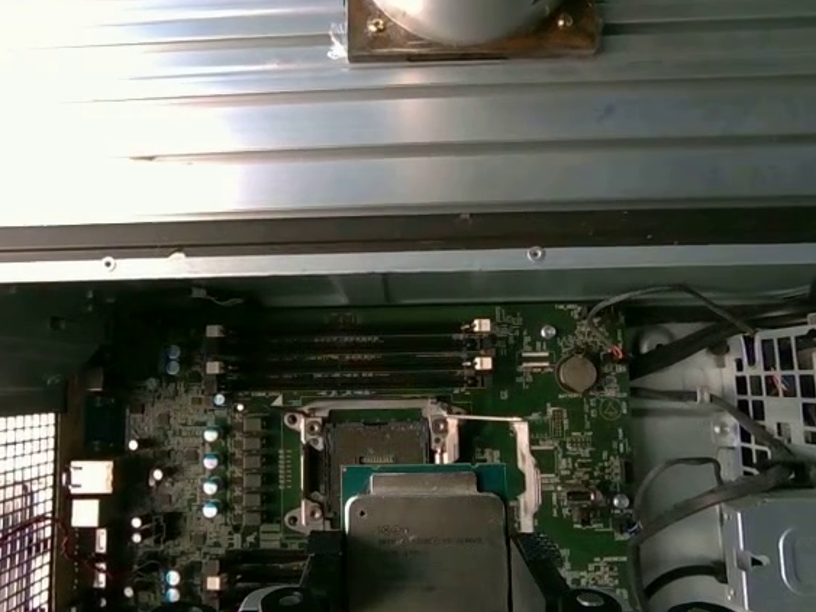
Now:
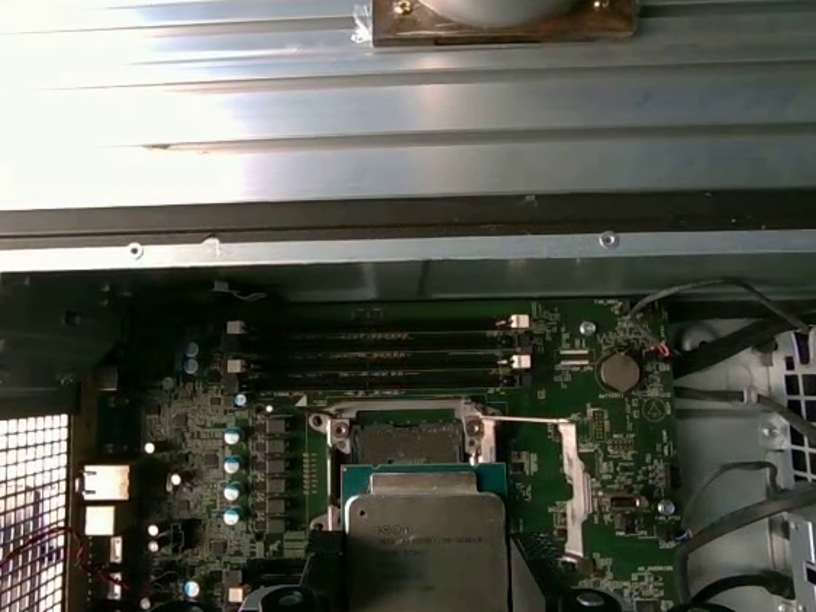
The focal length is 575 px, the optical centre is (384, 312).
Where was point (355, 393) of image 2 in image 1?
[328, 393]
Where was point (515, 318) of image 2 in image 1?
[478, 322]
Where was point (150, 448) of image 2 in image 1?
[133, 445]
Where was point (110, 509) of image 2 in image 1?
[96, 502]
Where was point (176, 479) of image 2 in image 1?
[158, 474]
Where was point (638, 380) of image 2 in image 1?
[595, 381]
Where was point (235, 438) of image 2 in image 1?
[214, 436]
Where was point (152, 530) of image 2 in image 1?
[136, 522]
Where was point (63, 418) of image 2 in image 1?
[50, 416]
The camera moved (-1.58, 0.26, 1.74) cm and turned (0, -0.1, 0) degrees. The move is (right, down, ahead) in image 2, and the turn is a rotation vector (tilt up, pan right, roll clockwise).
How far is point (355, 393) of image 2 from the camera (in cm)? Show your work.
In image 1: (328, 393)
Lens distortion: small
Without the rotation = (328, 393) rotated by (0, 0.1, 0) degrees = (329, 393)
Shift in x = 329 - 355 = -26 px
Pixels from centre = 329 - 384 = -55 px
Depth = (focal length * move right - pixels from centre * move ahead) / shift = (575 * (-1.58) - (-55) * 1.74) / (-26) = (-908.5 - (-95.7)) / (-26) = -812.8 / (-26) = 31.3 cm
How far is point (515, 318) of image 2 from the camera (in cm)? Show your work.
In image 1: (478, 322)
Lens distortion: small
Without the rotation = (478, 322) rotated by (0, 0.1, 0) degrees = (479, 322)
Shift in x = 479 - 515 = -36 px
Pixels from centre = 479 - 384 = 95 px
Depth = (focal length * move right - pixels from centre * move ahead) / shift = (575 * (-1.58) - 95 * 1.74) / (-36) = (-908.5 - 165.3) / (-36) = -1073.8 / (-36) = 29.8 cm
